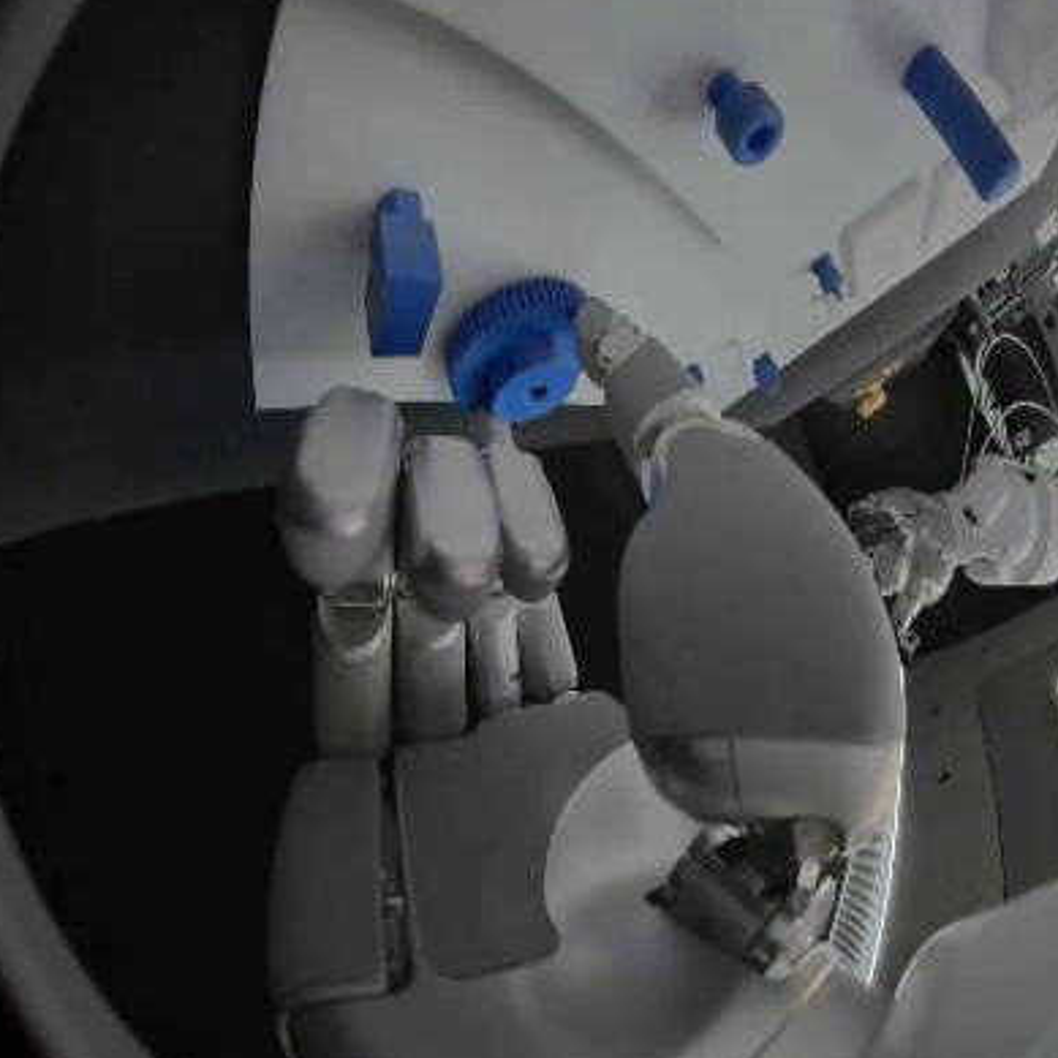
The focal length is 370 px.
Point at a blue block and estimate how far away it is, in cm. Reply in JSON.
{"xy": [401, 295], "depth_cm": 6.4}
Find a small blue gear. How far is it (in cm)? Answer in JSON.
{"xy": [515, 357], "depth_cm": 12.2}
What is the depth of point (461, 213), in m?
0.08
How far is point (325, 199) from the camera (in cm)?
6.1
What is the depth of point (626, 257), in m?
0.12
